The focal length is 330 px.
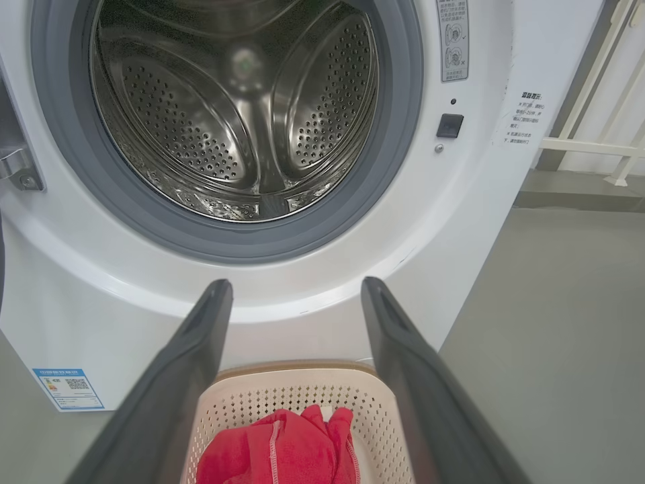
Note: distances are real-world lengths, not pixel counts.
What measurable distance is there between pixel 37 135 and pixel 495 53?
397 mm

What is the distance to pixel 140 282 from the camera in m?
0.366

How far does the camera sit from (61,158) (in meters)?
0.269

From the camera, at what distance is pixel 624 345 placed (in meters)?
0.746

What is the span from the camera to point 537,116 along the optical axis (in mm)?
318

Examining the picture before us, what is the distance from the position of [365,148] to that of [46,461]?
0.608m

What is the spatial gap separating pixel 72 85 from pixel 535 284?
1.026m

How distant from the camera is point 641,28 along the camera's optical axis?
1055mm

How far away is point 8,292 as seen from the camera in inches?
12.85

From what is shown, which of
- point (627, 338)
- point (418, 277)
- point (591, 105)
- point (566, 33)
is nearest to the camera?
point (566, 33)

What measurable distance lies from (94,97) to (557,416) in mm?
814

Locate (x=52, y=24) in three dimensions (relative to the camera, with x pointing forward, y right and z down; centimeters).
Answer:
(21.3, -19.6, -15.9)

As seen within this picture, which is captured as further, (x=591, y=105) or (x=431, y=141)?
(x=591, y=105)

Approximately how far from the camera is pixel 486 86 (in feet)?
0.992

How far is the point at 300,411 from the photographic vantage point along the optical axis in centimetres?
48.6

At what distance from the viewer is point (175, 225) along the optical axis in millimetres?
347

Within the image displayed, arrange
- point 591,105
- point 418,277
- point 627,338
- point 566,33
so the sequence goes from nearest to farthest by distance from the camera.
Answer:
point 566,33
point 418,277
point 627,338
point 591,105

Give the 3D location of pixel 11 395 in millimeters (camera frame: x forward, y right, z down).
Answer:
(491, -512, 255)

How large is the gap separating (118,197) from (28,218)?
8.9 cm

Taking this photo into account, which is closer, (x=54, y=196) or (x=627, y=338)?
(x=54, y=196)

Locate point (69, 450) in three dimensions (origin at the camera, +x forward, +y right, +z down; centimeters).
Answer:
(44.5, -36.7, 30.6)

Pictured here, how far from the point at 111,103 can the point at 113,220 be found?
11.6 centimetres
